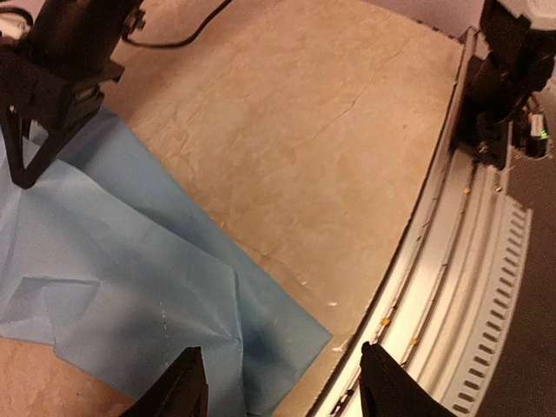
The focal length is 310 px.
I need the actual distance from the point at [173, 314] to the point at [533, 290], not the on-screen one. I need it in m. 0.32m
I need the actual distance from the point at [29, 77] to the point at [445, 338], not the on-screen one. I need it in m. 0.32m
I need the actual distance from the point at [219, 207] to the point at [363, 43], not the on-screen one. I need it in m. 0.29m
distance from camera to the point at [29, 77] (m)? 0.11m
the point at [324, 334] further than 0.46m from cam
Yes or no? no
